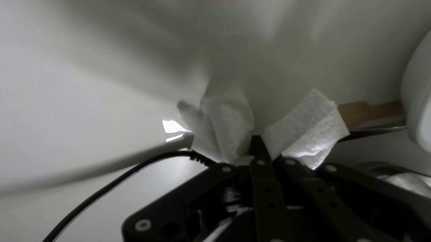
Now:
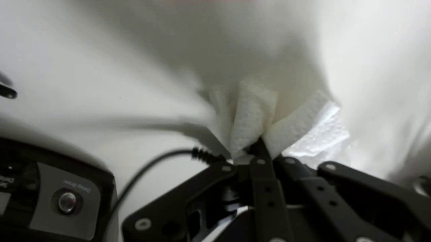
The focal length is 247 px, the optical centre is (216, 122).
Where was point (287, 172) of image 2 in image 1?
on the gripper
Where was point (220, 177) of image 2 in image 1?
on the gripper
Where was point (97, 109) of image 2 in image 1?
out of view
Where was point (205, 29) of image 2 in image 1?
out of view
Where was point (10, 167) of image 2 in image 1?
out of view
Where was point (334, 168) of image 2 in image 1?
on the gripper
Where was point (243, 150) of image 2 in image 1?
moved
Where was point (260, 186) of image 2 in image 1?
on the gripper
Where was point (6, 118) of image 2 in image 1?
out of view
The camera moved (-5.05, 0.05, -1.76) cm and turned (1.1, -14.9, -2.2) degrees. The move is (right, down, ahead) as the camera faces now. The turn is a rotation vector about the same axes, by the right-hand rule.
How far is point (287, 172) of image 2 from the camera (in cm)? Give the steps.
Same point in image 1: it moves with the camera, so can't triangulate
Depth by eye ~ 11.9 cm
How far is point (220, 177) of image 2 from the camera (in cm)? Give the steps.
Same point in image 1: it moves with the camera, so can't triangulate
Depth by eye ~ 11.3 cm
